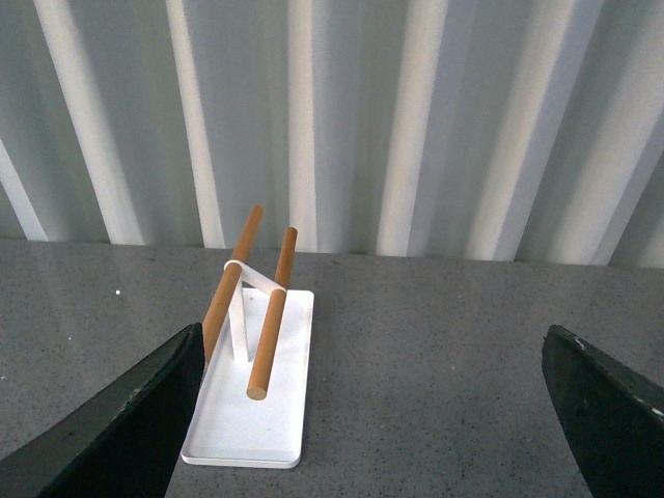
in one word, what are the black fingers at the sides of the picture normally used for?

gripping

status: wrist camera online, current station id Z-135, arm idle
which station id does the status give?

Z-135

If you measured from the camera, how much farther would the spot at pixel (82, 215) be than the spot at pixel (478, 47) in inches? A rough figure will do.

Just about 7 inches.

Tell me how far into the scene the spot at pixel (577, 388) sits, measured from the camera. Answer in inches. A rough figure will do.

Approximately 3 inches.

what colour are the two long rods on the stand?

brown

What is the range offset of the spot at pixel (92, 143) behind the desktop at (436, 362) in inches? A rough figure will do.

Something like 4 inches.

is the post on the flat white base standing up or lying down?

it's standing upright on the base.

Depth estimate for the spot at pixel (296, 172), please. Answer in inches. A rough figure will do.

Approximately 24 inches.

